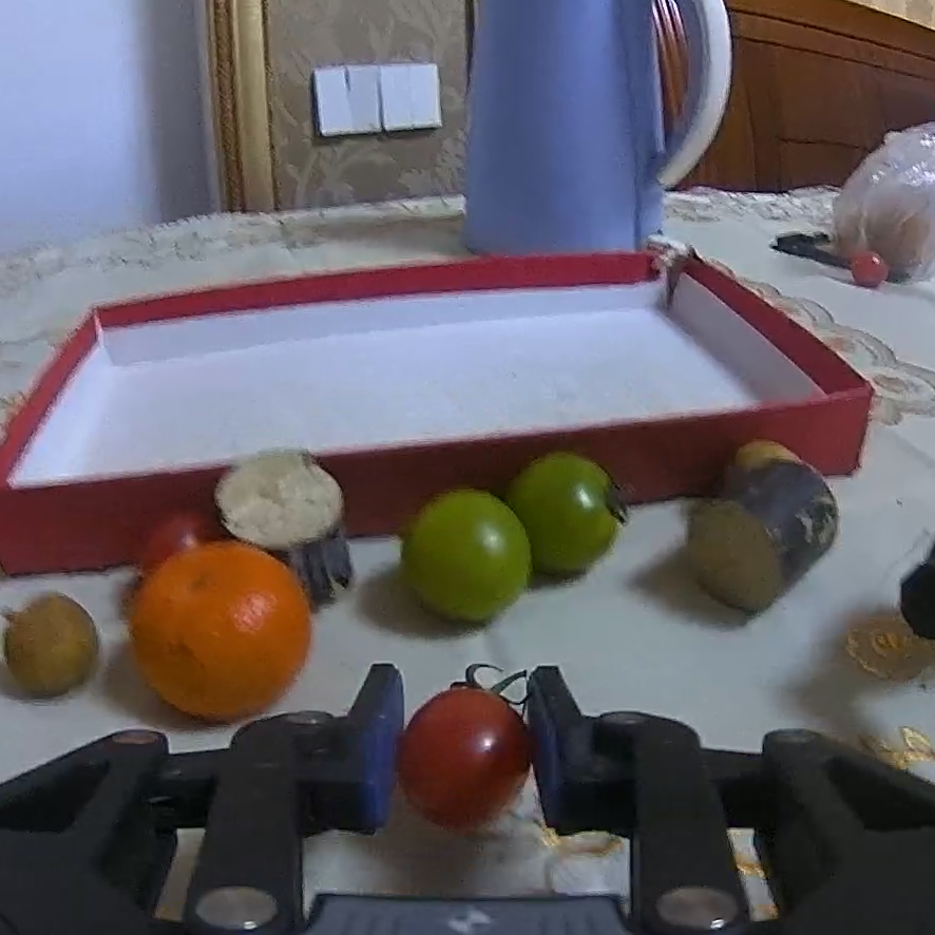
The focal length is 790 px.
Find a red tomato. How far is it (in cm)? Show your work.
Pixel: (464, 755)
Edge pixels: (411, 718), (515, 796)
Size in pixels = sqrt((515 - 411)**2 + (796 - 718)**2) = 130 px
Real size ~ 2.2 cm
Depth = focal length * real size / size in pixels = 790 * 2.2 / 130 = 13.4 cm
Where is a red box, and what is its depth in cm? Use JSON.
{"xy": [423, 383], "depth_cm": 34.7}
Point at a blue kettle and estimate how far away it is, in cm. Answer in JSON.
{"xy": [570, 154], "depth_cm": 49.0}
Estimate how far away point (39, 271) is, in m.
0.58
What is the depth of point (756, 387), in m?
0.34
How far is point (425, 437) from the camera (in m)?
0.30
